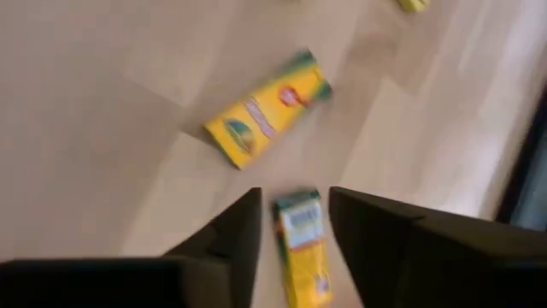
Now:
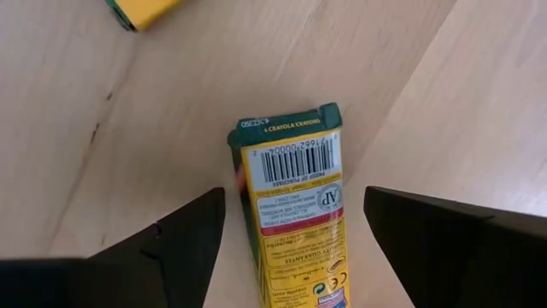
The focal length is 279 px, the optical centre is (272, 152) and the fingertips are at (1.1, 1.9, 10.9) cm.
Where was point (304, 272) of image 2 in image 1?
[309, 269]
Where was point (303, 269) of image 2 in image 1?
[309, 267]
